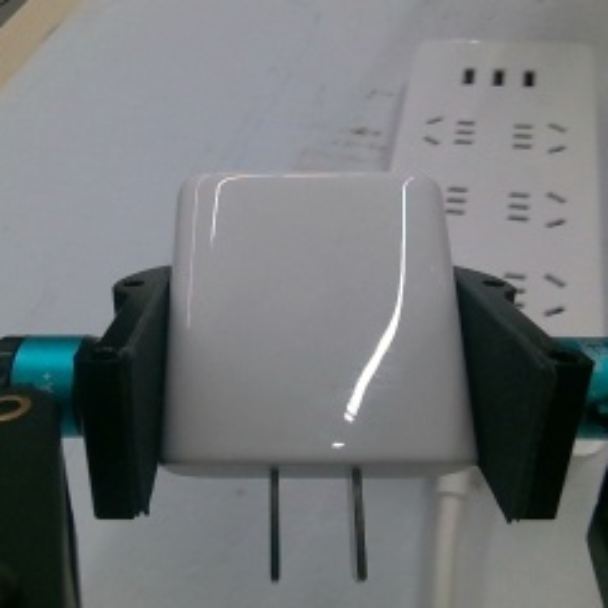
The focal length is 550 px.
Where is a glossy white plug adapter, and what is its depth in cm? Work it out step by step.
Position in the image: (315, 381)
Edge pixels: (171, 325), (457, 325)
Apparent span = 457 − 171 = 286 px
Actual span ≈ 4.3 cm
Depth = focal length × actual span ÷ apparent span = 550 × 4.3 ÷ 286 = 8.3 cm
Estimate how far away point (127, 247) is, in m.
0.292
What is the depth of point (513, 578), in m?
0.186
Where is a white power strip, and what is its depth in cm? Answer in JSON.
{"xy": [495, 133], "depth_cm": 25.2}
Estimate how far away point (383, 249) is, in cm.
8.5
